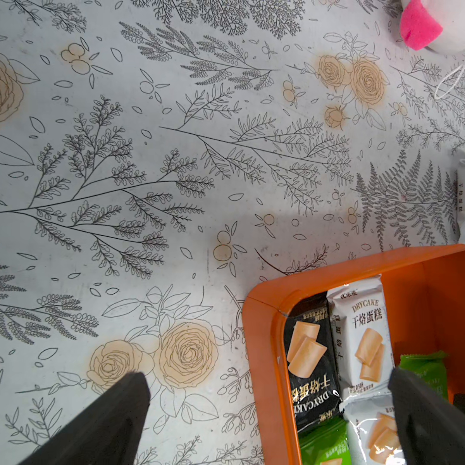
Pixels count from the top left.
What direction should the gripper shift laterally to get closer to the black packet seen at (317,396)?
right

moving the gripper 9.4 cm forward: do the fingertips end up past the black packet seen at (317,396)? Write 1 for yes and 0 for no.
1

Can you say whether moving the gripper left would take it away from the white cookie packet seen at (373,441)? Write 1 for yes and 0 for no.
1

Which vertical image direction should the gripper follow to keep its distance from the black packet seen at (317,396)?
up

